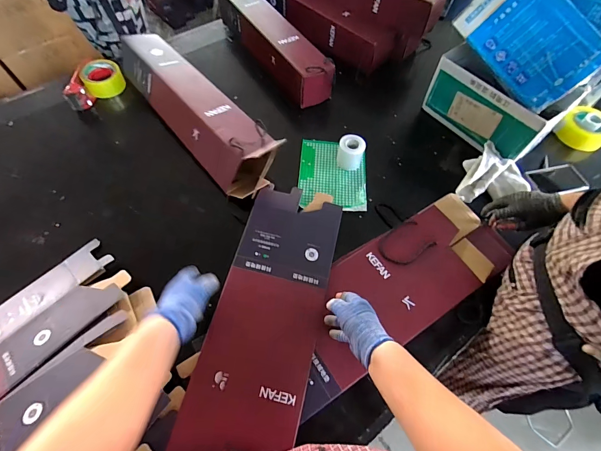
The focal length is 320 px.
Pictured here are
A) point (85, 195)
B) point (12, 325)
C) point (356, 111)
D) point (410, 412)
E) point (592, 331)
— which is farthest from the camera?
point (356, 111)

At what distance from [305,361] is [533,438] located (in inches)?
47.98

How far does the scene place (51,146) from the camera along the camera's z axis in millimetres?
788

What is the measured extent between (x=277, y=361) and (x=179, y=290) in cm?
22.1

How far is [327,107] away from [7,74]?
166.1 centimetres

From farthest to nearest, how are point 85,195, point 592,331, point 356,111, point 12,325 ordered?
point 356,111
point 85,195
point 12,325
point 592,331

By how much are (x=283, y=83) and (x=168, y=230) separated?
49.7cm

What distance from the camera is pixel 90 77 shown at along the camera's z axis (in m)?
0.82

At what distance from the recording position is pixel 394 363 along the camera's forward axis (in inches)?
17.01

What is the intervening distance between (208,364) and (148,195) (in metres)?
0.42

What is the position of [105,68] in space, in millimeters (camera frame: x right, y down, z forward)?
(-508, -407, 827)

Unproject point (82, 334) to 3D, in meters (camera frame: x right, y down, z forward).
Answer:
(-0.364, 0.182, 0.531)

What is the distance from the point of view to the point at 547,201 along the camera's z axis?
61.3 centimetres

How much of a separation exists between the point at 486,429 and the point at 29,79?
220.6 centimetres

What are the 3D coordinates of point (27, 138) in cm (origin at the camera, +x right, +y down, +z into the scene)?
(-67.1, -21.4, 78.1)

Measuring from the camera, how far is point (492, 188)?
0.73 m

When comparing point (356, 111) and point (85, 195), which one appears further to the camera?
point (356, 111)

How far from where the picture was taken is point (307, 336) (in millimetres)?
590

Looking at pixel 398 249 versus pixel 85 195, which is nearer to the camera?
pixel 398 249

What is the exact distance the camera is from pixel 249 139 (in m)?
0.68

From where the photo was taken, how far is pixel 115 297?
0.58m

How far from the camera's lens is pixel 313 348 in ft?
1.91
